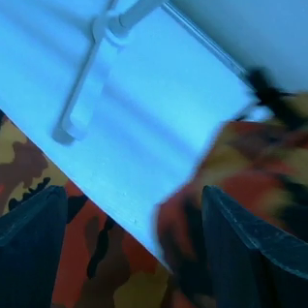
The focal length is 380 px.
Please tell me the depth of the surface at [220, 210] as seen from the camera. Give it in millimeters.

The camera is 112 mm from the surface at [220, 210].

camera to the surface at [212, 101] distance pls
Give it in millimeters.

684 mm, roughly.

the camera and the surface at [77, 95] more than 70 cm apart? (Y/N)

N

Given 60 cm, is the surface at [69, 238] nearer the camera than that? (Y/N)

Y

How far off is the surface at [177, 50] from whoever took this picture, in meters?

I'd say 0.659 m.

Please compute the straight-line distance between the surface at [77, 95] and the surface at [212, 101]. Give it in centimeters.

Somewhere around 27.8 cm.

